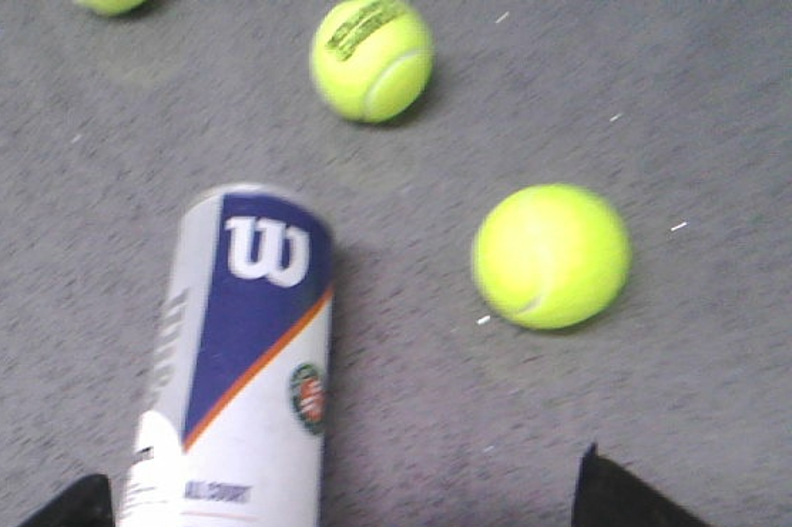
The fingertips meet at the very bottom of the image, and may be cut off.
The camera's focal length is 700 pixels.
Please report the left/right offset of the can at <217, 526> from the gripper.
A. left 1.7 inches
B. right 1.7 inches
A
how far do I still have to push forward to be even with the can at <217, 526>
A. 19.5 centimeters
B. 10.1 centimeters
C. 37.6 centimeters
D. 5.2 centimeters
B
